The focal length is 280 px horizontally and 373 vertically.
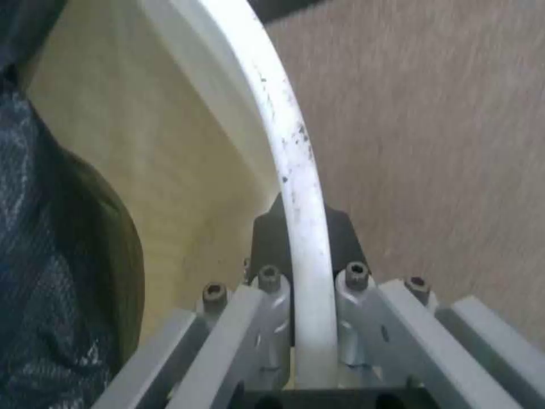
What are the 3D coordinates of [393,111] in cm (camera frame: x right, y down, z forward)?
(16.0, -9.5, 36.7)

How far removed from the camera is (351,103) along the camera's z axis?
1.270 feet

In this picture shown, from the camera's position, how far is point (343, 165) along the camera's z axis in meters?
0.382

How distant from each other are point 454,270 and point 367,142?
0.158 m

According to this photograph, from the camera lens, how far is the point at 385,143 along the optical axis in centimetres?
36.7

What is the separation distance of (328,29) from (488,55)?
0.670ft

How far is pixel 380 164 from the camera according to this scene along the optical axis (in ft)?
1.205

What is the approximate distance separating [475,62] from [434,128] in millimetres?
77

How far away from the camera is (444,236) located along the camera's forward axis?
0.336 m

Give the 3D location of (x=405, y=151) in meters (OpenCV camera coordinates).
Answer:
(0.171, -0.052, 0.358)

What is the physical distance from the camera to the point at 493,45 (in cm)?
33.7

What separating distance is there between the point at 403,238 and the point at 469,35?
0.690 ft

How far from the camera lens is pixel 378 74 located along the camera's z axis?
379 millimetres

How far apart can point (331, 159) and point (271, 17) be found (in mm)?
207

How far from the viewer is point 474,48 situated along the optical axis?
343 mm

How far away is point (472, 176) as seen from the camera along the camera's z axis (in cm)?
33.2

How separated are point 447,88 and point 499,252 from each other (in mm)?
161

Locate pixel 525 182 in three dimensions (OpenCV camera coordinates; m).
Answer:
(0.289, -0.020, 0.314)
